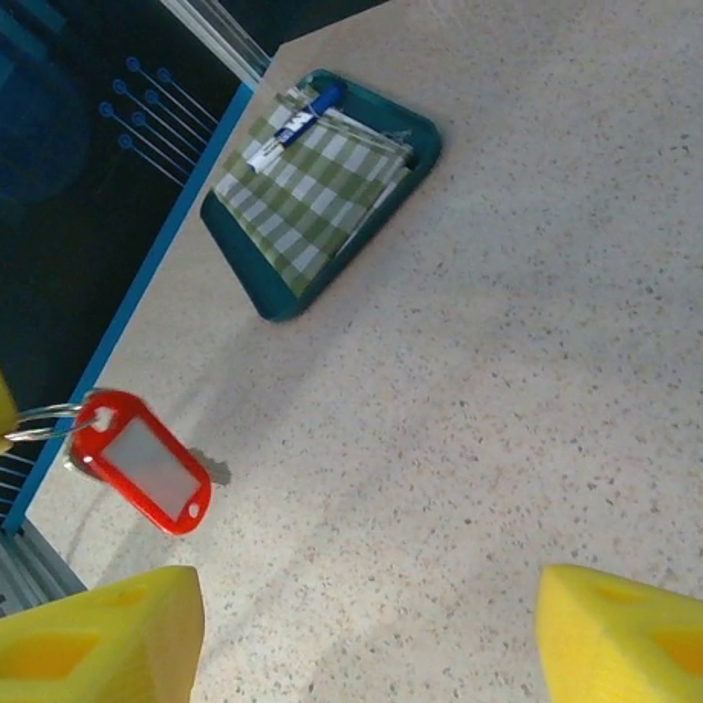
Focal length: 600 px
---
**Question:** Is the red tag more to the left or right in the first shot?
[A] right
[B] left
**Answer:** [B] left

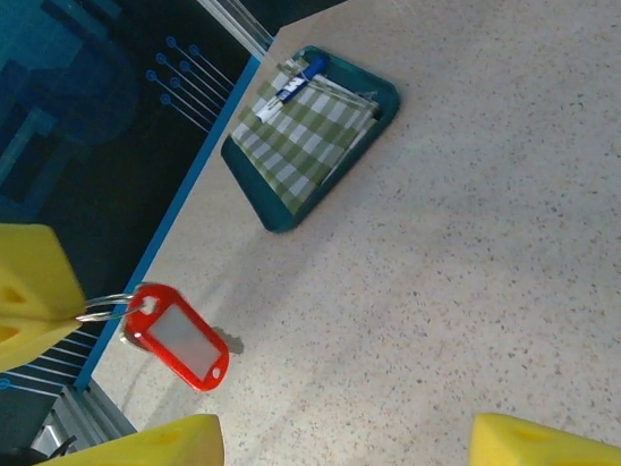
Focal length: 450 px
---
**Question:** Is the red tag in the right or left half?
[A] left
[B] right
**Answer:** [A] left

